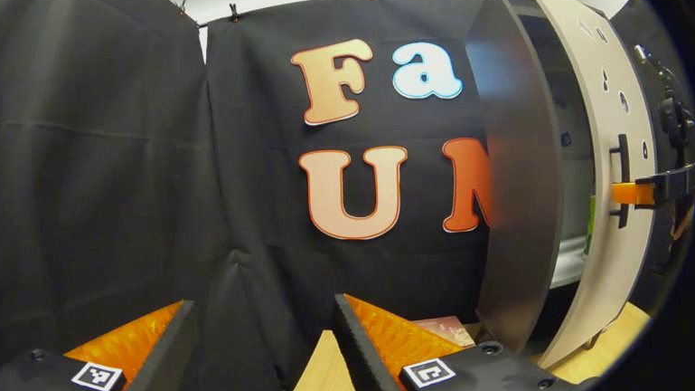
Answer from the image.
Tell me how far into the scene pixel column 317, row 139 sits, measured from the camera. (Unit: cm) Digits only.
96.1
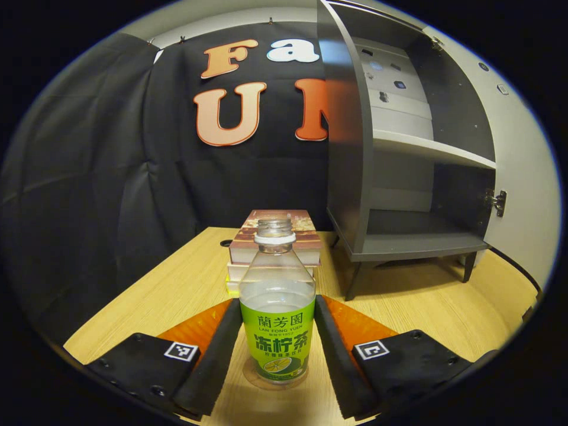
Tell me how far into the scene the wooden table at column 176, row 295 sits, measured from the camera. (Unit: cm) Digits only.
33.7
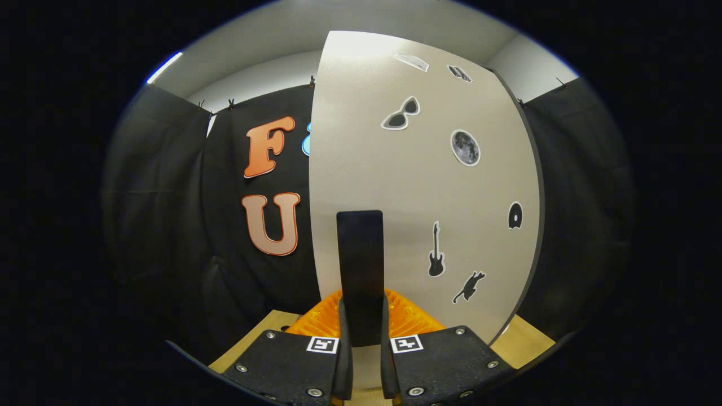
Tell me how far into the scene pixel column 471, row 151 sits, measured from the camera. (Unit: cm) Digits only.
18.1
